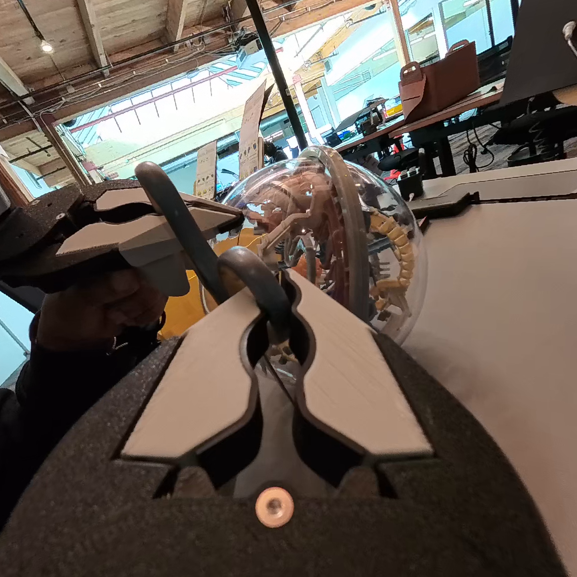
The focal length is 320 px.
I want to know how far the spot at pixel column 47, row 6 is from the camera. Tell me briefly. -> The spot at pixel column 47, row 6 sits 3.83 m from the camera.
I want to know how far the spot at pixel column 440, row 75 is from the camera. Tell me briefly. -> The spot at pixel column 440, row 75 sits 2.06 m from the camera.
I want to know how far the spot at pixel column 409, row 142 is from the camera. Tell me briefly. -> The spot at pixel column 409, row 142 sits 3.93 m from the camera.
